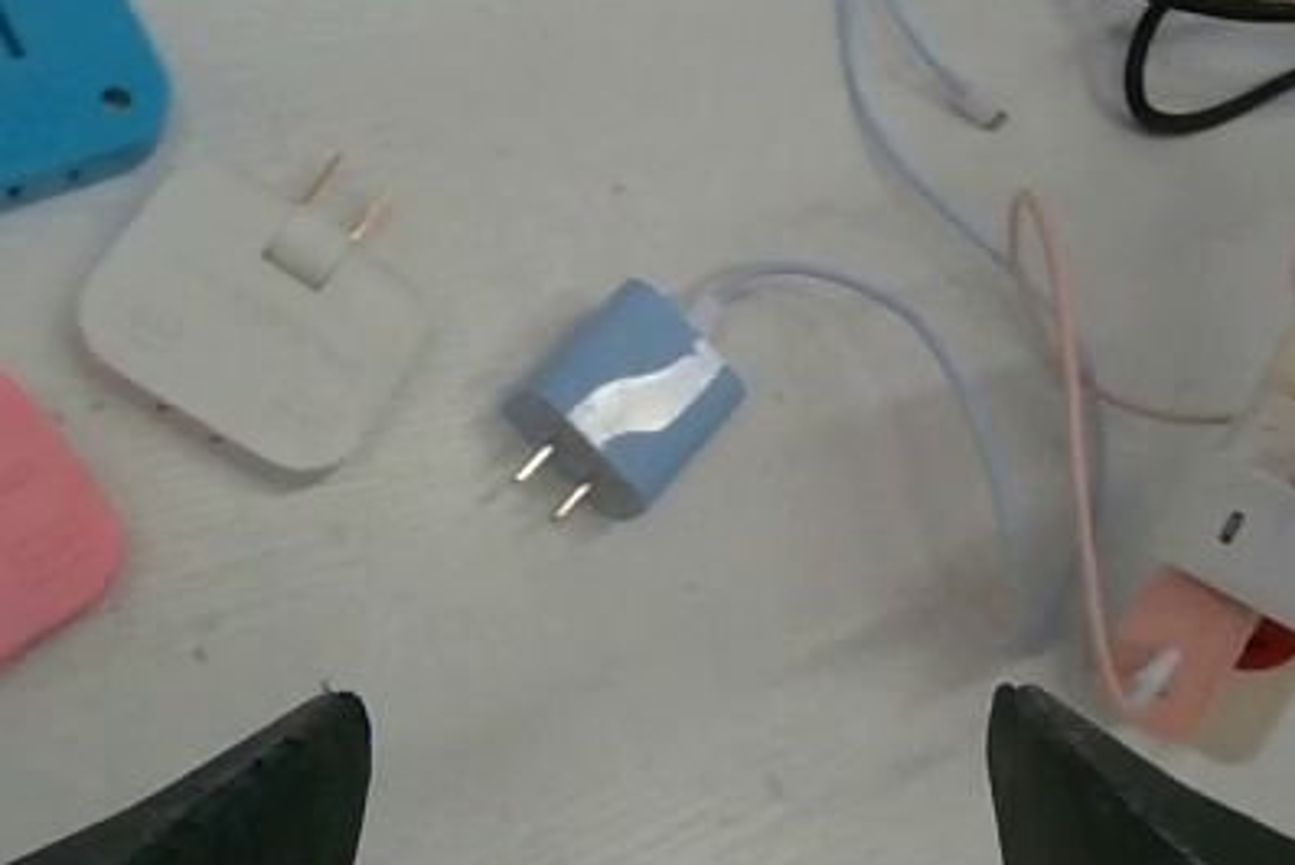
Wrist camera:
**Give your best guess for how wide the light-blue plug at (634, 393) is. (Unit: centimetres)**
Something like 4.9 centimetres.

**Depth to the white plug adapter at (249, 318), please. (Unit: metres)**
Roughly 0.277 metres from the viewpoint.

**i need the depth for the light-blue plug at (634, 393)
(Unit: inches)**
Around 12.0 inches.

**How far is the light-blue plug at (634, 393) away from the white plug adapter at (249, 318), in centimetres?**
Around 8.7 centimetres, point to point.

